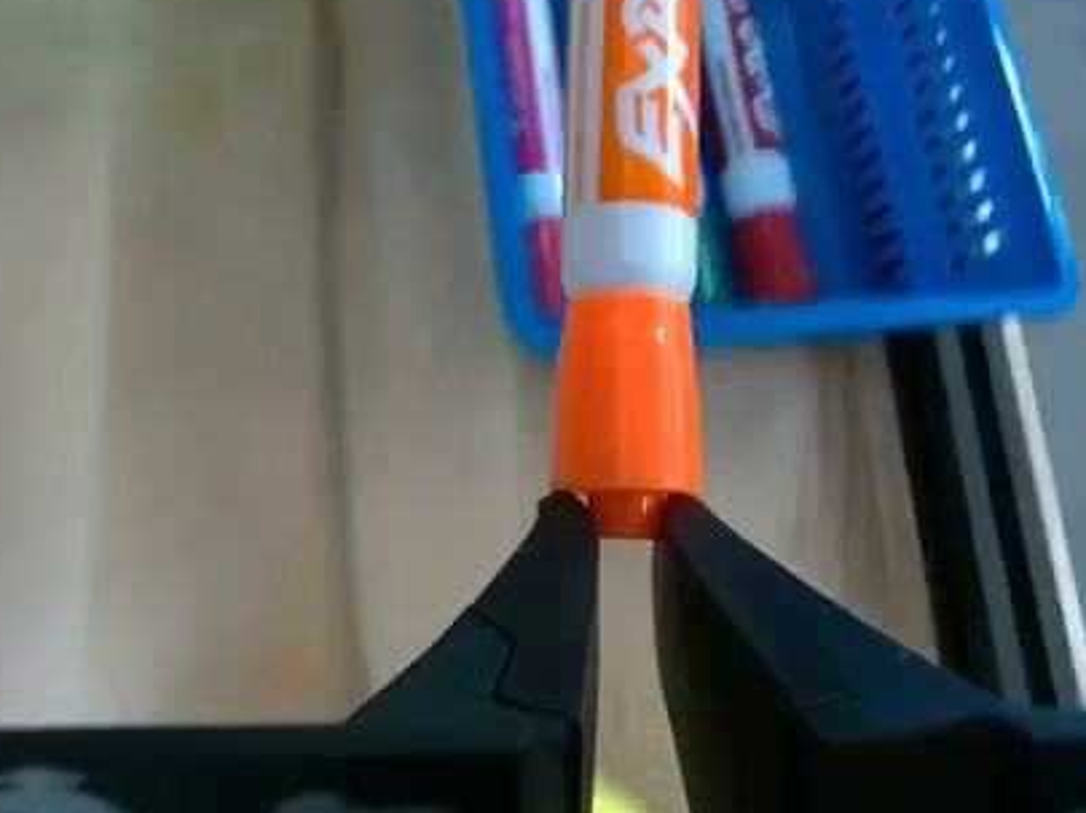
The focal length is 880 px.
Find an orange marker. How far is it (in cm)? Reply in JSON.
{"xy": [628, 457], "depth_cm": 9.9}
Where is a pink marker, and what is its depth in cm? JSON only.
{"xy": [521, 1], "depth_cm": 18.8}
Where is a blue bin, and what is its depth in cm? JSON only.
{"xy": [931, 226], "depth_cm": 19.4}
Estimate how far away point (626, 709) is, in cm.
18.3
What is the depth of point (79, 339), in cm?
18.0
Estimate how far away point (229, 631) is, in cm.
17.2
